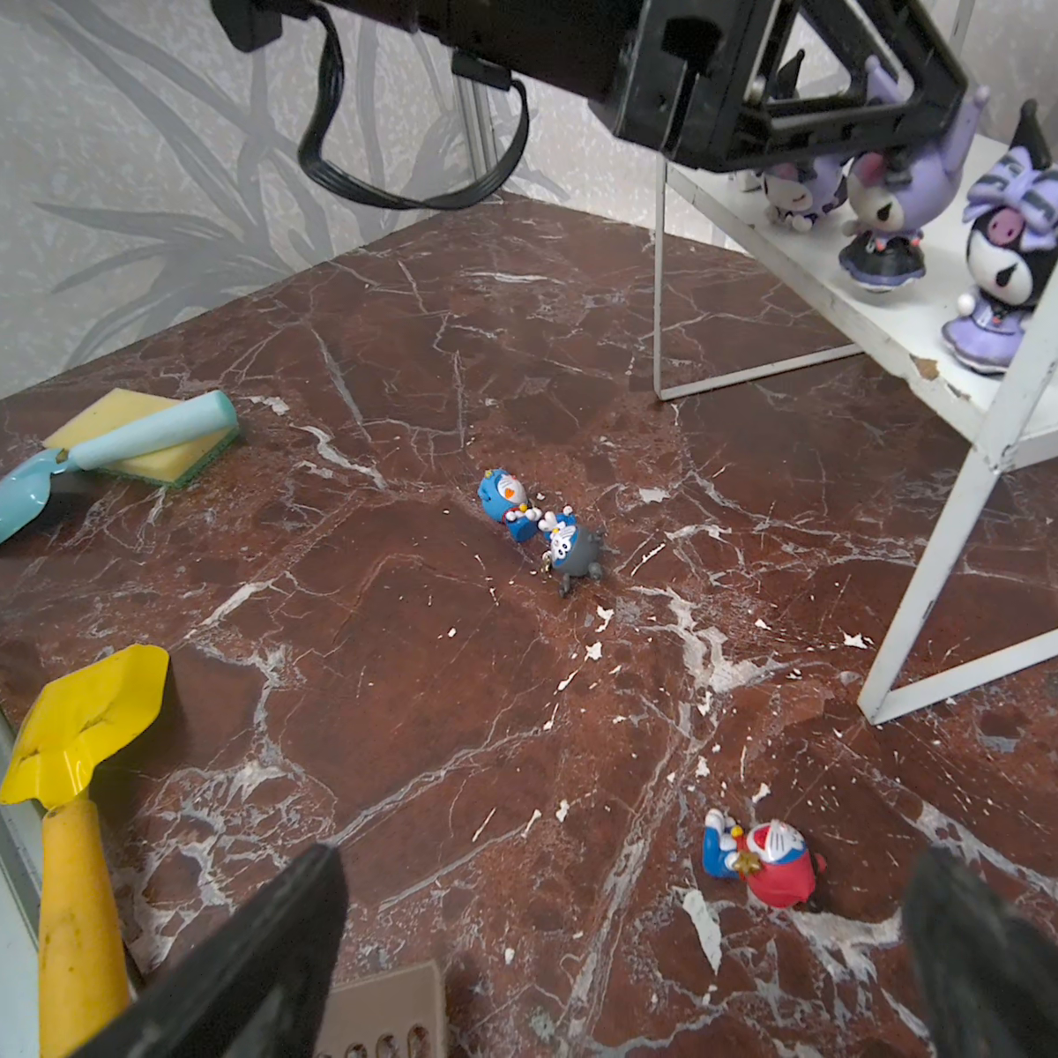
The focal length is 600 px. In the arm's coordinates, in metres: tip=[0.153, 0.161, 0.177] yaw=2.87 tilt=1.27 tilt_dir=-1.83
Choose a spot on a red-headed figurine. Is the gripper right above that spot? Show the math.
Red-headed figurine: at (767, 858)
Going straight down, the gripper lands at: (642, 1048)
Gap right in the picture ≈ 0.052 m
Gap up in the picture ≈ 0.050 m
Picture right, in the arm's axes = (cos(yaw), sin(yaw)) = (cos(2.87), sin(2.87)) = (-0.963, 0.268)
Picture up, in the arm's axes = (-sin(yaw), cos(yaw)) = (-0.268, -0.963)
Move = gap right × picture right + gap up × picture up = 0.052 × (-0.963, 0.268) + 0.050 × (-0.268, -0.963) = (-0.063, -0.034) m
Target = tip + move = (0.153, 0.161) + (-0.063, -0.034) = (0.090, 0.127) m
Length of the move = √((-0.063)² + (-0.034)²) = 0.072 m
Lined up (within 0.02 m)? 0.072 ≥ 0.02, so no
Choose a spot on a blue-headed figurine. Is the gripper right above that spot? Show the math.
Blue-headed figurine: at (504, 500)
Going straight down, the gripper lands at: (642, 1048)
Gap right in the picture ≈ -0.075 m
Gap up in the picture ≈ 0.255 m
Picture right, in the arm's axes = (cos(yaw), sin(yaw)) = (cos(2.87), sin(2.87)) = (-0.963, 0.268)
Picture up, in the arm's axes = (-sin(yaw), cos(yaw)) = (-0.268, -0.963)
Move = gap right × picture right + gap up × picture up = -0.075 × (-0.963, 0.268) + 0.255 × (-0.268, -0.963) = (0.004, -0.266) m
Target = tip + move = (0.153, 0.161) + (0.004, -0.266) = (0.157, -0.105) m
Length of the move = √(0.004² + (-0.266)²) = 0.266 m
Lined up (within 0.02 m)? 0.266 ≥ 0.02, so no
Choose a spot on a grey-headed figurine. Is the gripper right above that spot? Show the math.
Grey-headed figurine: at (577, 549)
Going straight down, the gripper lands at: (642, 1048)
Gap right in the picture ≈ -0.027 m
Gap up in the picture ≈ 0.209 m
Picture right, in the arm's axes = (cos(yaw), sin(yaw)) = (cos(2.87), sin(2.87)) = (-0.963, 0.268)
Picture up, in the arm's axes = (-sin(yaw), cos(yaw)) = (-0.268, -0.963)
Move = gap right × picture right + gap up × picture up = -0.027 × (-0.963, 0.268) + 0.209 × (-0.268, -0.963) = (-0.030, -0.209) m
Target = tip + move = (0.153, 0.161) + (-0.030, -0.209) = (0.123, -0.048) m
Length of the move = √((-0.030)² + (-0.209)²) = 0.211 m
Lined up (within 0.02 m)? 0.211 ≥ 0.02, so no
